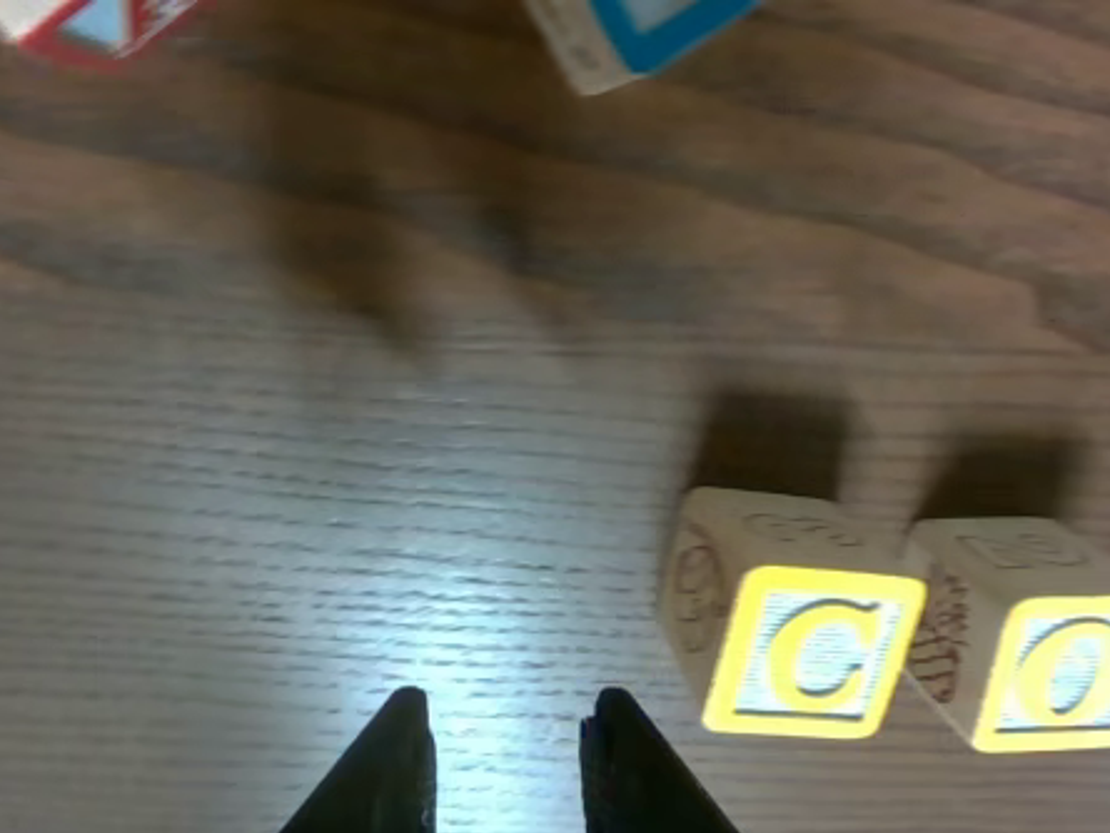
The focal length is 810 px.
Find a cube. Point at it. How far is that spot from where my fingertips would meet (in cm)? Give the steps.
Where the fingertips would meet: pixel (493, 736), depth ≈ 9.5 cm
Cube: pixel (786, 602), depth ≈ 12.1 cm
Forward = object depth − fingertip depth = 12.1 − 9.5 = 2.6 cm
Right of the fingertips ≈ 4.4 cm
Down from the fingertips ≈ -1.1 cm
Distance = √(forward² + right² + down²) = √(2.6² + 4.4² + (-1.1)²) = 5.2 cm
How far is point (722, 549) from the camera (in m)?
0.13
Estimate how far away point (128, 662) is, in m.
0.15
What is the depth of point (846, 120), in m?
0.13
